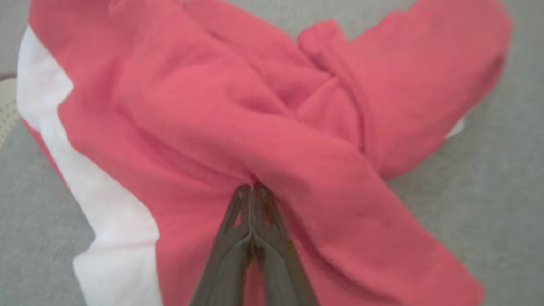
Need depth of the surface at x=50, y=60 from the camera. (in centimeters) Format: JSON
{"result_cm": 14.5}
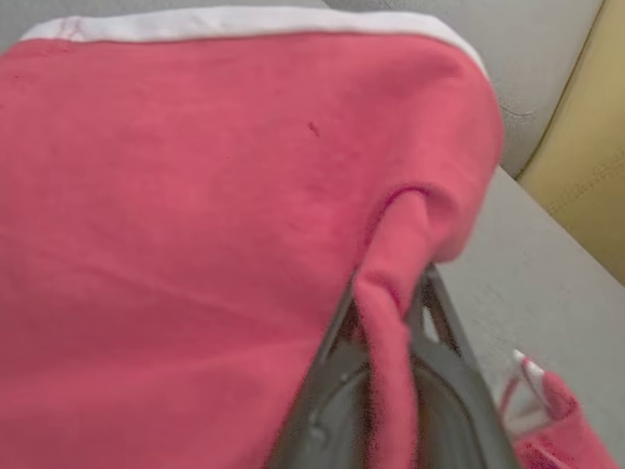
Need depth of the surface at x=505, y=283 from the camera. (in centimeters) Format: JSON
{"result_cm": 27.7}
